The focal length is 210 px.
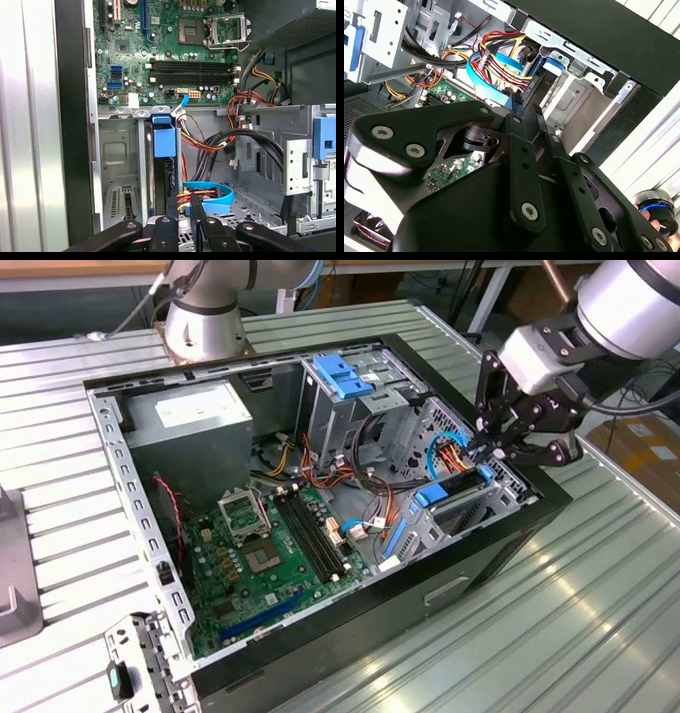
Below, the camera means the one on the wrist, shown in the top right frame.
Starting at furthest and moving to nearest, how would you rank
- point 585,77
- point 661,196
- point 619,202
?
point 661,196 → point 585,77 → point 619,202

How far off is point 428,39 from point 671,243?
0.52 meters

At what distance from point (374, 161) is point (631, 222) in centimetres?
9.9

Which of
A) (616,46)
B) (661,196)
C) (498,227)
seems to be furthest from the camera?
(661,196)

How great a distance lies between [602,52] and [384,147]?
0.515 feet

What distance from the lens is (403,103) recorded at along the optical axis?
1.333 feet

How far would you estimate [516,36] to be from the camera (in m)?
0.22

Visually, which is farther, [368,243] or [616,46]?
[368,243]

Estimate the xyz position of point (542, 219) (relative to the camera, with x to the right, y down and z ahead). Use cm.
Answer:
(1.0, 2.9, 6.3)

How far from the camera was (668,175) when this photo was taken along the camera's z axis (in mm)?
372

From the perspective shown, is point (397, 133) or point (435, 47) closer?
point (397, 133)

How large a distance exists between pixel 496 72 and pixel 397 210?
0.508 ft

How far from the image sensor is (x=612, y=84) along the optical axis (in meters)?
0.17

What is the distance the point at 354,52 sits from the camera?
20.2 cm

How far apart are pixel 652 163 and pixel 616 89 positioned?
0.28 meters

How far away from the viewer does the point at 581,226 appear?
6.7cm

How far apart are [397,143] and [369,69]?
21.7cm

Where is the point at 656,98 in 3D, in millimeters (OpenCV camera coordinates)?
(114, -21, 162)

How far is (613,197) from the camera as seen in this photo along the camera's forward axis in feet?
0.32

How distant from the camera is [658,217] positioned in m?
0.35

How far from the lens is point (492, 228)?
6.1 centimetres

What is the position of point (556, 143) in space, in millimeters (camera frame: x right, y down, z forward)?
(27, 11, 123)

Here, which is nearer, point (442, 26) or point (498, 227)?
point (498, 227)
